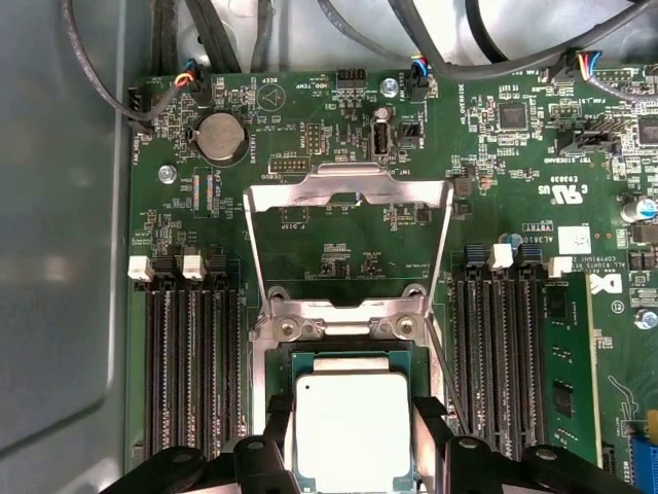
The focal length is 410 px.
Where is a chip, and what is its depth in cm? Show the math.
Location: (512, 117)
Opposite edges: (499, 116), (526, 116)
Size in pixels = 526 − 499 = 27 px
Actual size ≈ 1.2 cm
Distance = focal length × actual size / size in pixels = 410 × 1.2 / 27 = 18.2 cm
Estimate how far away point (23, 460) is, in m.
0.114
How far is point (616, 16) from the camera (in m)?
0.158
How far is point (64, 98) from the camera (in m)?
0.136
